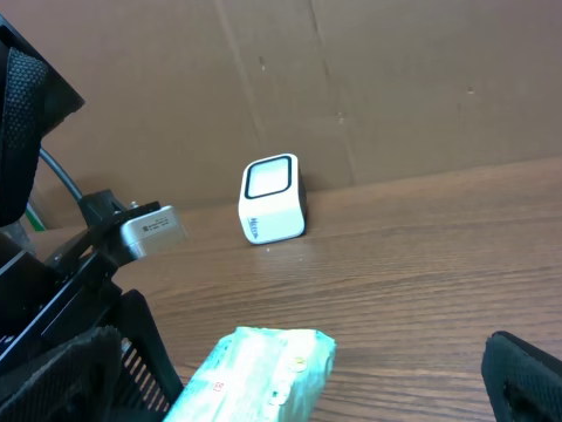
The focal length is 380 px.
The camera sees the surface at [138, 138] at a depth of 30 in.
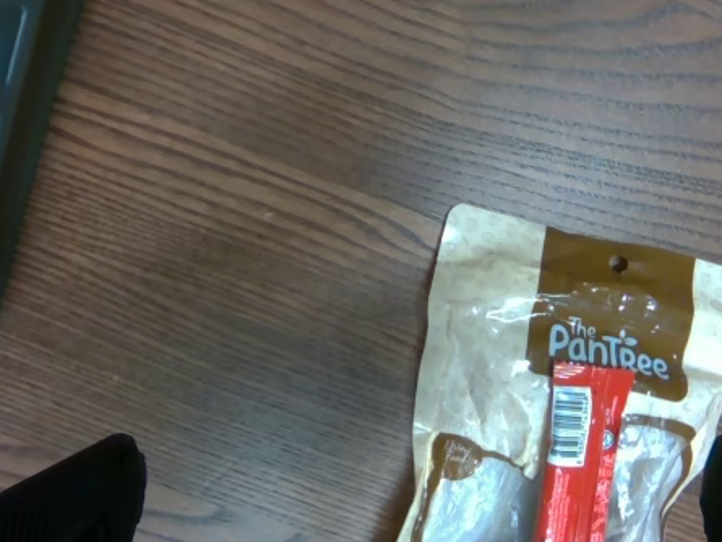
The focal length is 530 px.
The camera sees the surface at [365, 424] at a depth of 10 in.
